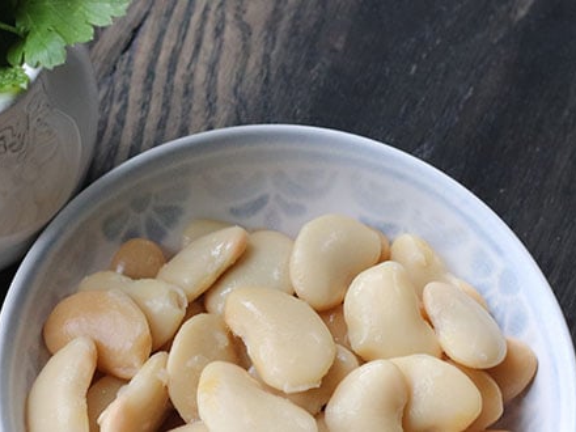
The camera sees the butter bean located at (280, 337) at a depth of 463 millimeters.
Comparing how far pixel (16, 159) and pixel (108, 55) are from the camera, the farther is pixel (108, 55).
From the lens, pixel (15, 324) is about 479 millimeters away.
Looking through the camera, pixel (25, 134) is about 447 millimeters away.
